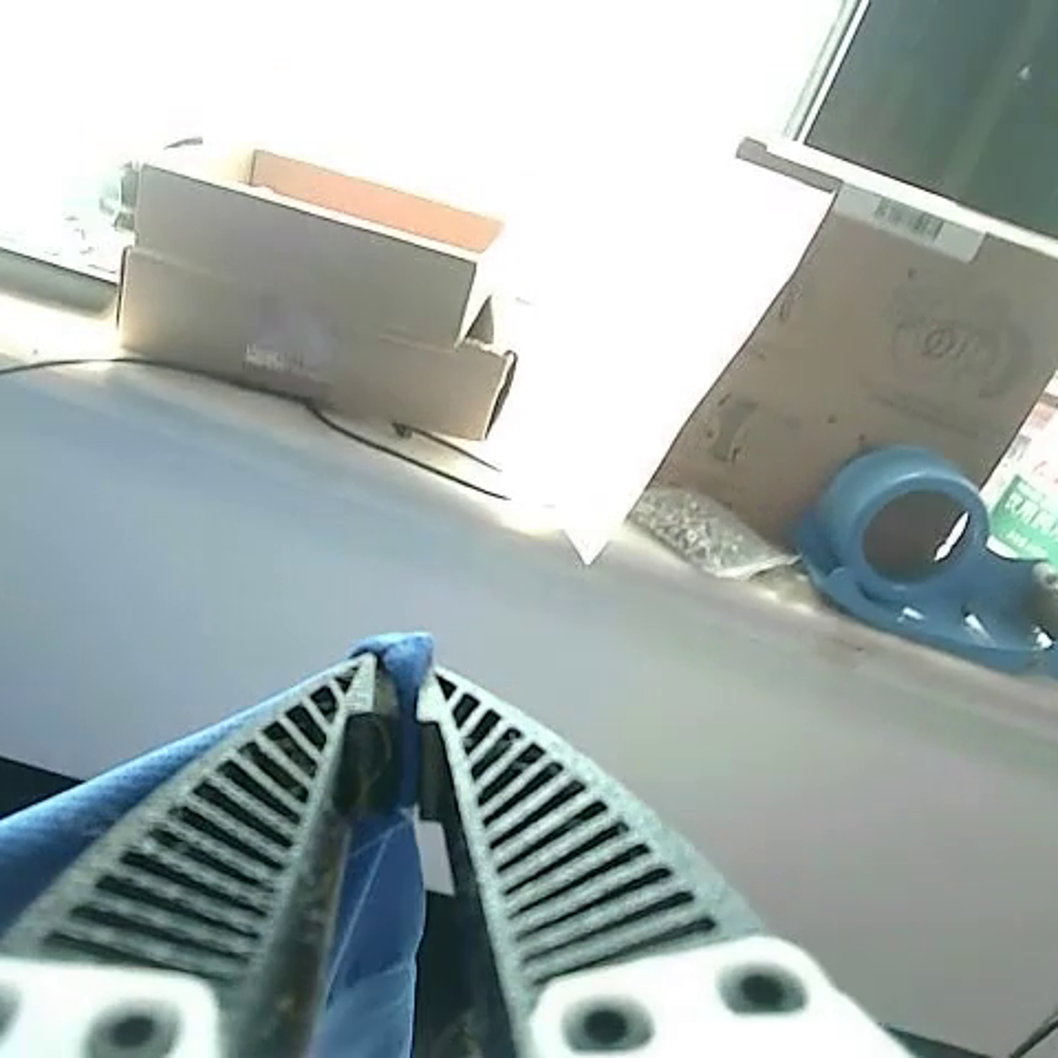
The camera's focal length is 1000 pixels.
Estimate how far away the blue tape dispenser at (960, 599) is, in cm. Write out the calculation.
Actual size: about 15.2 cm
Edges: (833, 477), (1037, 673)
Size in the image = sqrt((1037 - 833)^2 + (673 - 477)^2) = 283 px
Depth = focal length * actual size / size in the image = 1000 * 15.2 / 283 = 53.7 cm
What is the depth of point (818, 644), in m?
0.533
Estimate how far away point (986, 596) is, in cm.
57.8
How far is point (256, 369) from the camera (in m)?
0.513
